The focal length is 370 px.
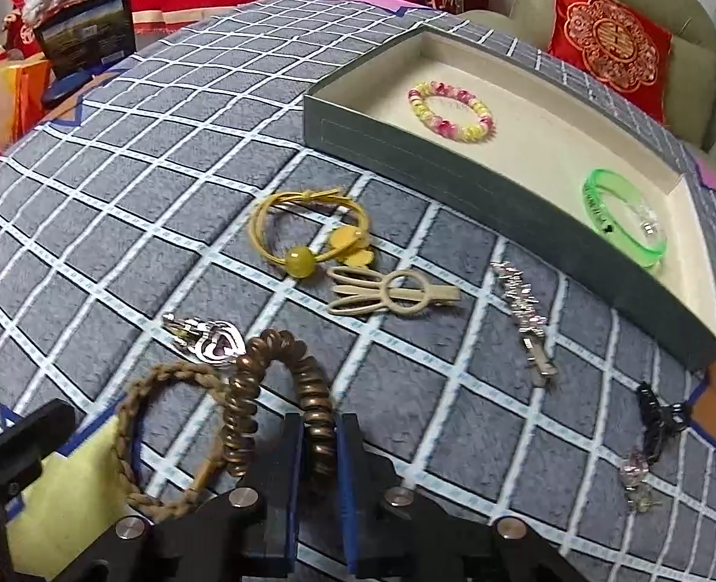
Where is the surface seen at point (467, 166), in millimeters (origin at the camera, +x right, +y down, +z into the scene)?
(53, -60, 165)

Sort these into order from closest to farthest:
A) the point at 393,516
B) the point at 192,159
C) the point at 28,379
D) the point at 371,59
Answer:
the point at 393,516, the point at 28,379, the point at 192,159, the point at 371,59

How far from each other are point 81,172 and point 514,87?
0.363 metres

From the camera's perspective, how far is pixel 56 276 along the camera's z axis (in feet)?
0.473

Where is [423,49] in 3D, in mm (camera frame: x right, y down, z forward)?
(69, -236, 300)

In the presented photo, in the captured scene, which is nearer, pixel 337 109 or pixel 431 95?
pixel 337 109

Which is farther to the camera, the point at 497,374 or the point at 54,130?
the point at 54,130

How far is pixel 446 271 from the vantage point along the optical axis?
170 millimetres

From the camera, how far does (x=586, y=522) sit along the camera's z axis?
11.4 centimetres

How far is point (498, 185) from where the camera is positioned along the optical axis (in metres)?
0.164

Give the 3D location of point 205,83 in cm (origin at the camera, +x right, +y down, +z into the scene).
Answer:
(-11.7, -17.4, 24.8)

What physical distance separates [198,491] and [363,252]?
11.8 centimetres

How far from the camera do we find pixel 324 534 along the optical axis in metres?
0.105

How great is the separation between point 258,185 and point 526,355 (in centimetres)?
15.6

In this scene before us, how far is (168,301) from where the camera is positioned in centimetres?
14.4

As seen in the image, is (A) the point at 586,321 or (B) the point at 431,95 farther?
(B) the point at 431,95

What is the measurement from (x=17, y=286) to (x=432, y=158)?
0.231 m

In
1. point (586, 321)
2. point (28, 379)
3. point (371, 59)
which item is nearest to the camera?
point (28, 379)

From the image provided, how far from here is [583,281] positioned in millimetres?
176

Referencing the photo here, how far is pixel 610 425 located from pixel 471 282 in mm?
100

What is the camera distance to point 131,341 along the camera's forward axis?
0.132 metres

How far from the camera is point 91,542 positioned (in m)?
0.087

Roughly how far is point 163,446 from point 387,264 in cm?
12.1
